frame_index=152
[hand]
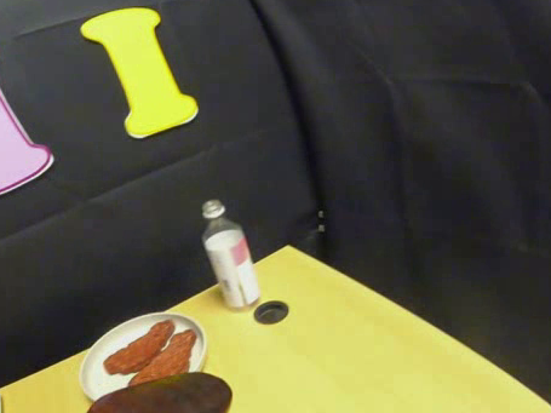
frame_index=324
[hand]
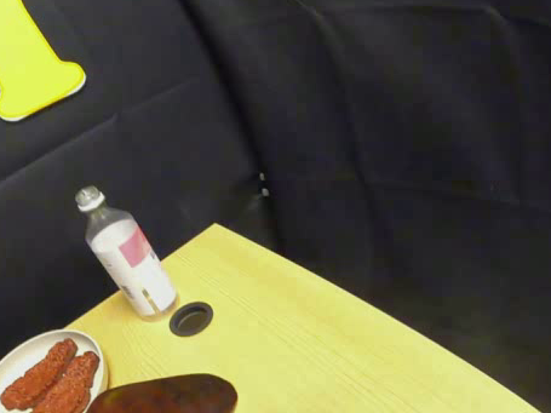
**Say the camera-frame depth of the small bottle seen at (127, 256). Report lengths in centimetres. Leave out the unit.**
40.4

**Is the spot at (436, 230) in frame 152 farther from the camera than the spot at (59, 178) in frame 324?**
Yep.

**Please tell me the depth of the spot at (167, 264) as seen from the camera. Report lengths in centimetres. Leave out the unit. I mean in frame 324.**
56.0

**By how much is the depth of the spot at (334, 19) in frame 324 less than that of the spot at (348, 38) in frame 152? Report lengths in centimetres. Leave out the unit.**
20.6

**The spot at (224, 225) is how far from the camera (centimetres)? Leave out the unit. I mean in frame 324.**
85.3

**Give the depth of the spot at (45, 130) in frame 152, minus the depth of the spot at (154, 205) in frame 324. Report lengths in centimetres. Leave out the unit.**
-12.4

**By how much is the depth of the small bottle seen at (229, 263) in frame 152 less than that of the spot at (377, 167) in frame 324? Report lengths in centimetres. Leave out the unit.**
12.6

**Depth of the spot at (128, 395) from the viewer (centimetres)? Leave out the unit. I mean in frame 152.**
6.6

